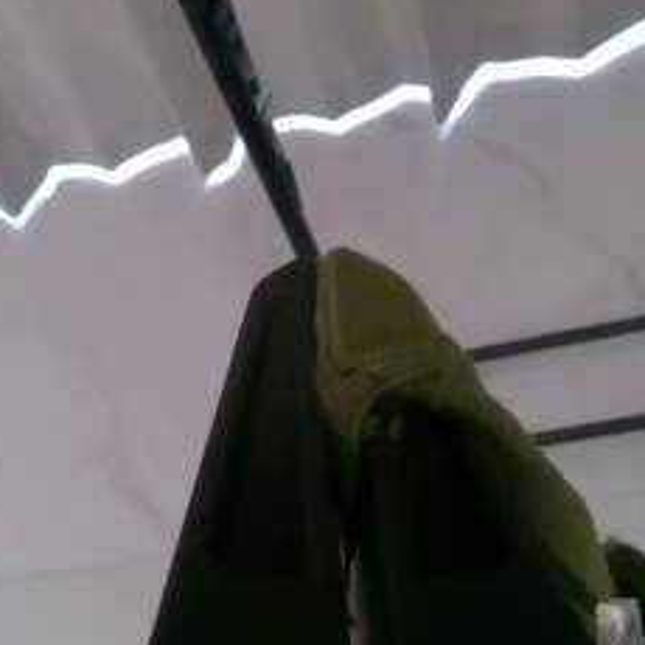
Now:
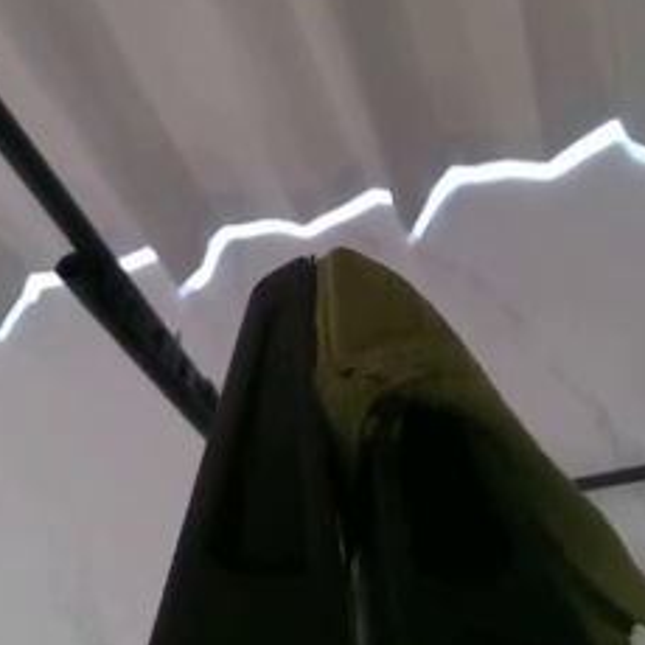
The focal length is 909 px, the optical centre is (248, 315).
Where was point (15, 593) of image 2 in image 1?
[42, 451]
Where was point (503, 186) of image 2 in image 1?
[534, 83]
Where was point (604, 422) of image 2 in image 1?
[633, 276]
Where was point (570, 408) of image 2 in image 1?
[600, 270]
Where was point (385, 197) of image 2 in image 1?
[417, 92]
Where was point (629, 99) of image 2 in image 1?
out of view
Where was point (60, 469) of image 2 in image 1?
[87, 337]
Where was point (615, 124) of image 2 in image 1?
out of view
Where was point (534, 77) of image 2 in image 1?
out of view
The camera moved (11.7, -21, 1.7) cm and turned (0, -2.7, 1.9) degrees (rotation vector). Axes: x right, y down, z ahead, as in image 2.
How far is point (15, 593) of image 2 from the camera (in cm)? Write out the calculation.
In image 1: (42, 451)
Lens distortion: small
Corrected for the turn = (42, 451) rotated by (0, 2.7, -1.9) degrees = (91, 456)
Disparity in y = 456 - 593 = -137 px
Pixels from centre = 456 - 315 = 141 px
Depth = (focal length * move down - pixels from centre * move ahead) / disparity = (909 * (-21) - 141 * 1.7) / (-137) = (-19089 - 239.7) / (-137) = -19328.7 / (-137) = 141.1 cm
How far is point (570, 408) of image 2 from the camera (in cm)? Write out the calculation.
In image 1: (600, 270)
Lens distortion: small
Corrected for the turn = (600, 270) rotated by (0, 2.7, -1.9) degrees = (648, 257)
Disparity in y = 257 - 408 = -151 px
Pixels from centre = 257 - 315 = -58 px
Depth = (focal length * move down - pixels from centre * move ahead) / disparity = (909 * (-21) - (-58) * 1.7) / (-151) = (-19089 - (-98.6)) / (-151) = -18990.4 / (-151) = 125.8 cm
